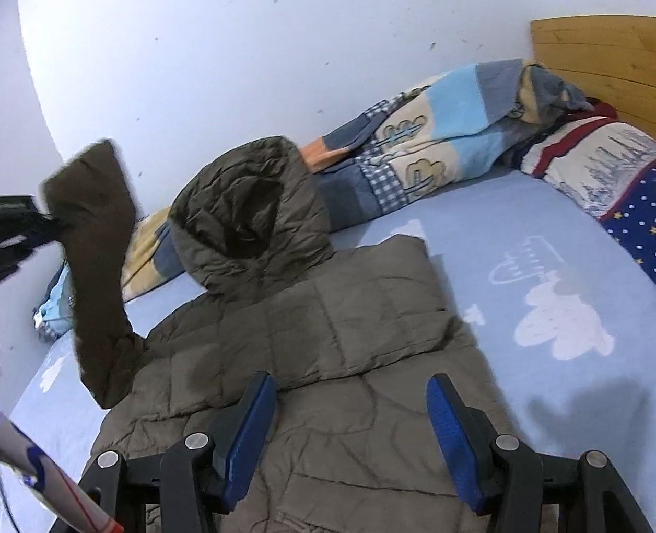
The estimated depth of point (189, 170) from the camera is 1.089 meters.
The scene depth at point (211, 480) is 0.061 meters.
Point (575, 335) has a depth from the camera of 0.265 meters.
